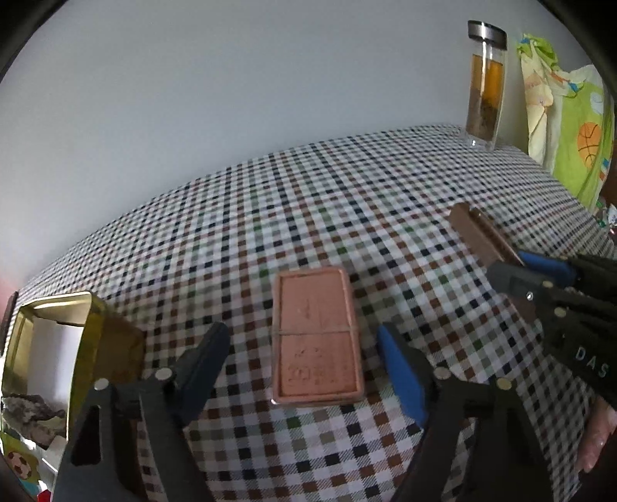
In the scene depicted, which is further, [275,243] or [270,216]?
[270,216]

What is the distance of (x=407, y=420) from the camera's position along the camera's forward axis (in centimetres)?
8.4

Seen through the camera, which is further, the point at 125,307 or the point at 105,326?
the point at 125,307

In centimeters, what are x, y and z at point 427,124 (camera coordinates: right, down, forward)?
(21.6, -23.9, 30.8)

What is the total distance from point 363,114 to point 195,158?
9.50 inches

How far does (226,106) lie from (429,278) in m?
0.28

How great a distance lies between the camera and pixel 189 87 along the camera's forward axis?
0.20 m

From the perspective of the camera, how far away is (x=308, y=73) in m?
0.22

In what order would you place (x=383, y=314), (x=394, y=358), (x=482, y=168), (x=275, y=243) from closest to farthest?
(x=394, y=358), (x=383, y=314), (x=275, y=243), (x=482, y=168)

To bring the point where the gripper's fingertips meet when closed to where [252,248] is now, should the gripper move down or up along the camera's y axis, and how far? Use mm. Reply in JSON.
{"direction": "up", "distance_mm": 46}

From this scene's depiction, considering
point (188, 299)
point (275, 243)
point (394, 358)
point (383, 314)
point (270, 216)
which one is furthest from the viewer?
point (270, 216)

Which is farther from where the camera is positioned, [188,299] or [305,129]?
[305,129]

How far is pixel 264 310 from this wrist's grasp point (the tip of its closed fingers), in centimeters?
2.3

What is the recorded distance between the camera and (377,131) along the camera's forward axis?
29.3 cm

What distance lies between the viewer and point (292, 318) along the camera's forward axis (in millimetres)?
111

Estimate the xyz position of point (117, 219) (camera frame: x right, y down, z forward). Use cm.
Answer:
(-24.9, -6.0, 24.4)

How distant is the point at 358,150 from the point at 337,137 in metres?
0.06

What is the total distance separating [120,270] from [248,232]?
134 millimetres

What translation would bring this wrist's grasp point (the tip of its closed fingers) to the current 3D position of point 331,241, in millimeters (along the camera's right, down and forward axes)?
(21, -50, 31)

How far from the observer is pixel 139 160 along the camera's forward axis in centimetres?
23.9

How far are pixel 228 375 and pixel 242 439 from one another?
35mm

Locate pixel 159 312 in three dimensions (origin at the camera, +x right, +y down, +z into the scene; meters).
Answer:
(-0.099, 0.034, 0.141)

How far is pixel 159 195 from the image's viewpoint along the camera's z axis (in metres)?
0.25

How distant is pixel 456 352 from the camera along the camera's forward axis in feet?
0.33

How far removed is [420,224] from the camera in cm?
16.1

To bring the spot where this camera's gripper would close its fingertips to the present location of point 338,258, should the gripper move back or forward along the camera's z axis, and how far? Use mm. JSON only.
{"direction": "forward", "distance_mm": 21}

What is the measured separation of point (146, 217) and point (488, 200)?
367 mm
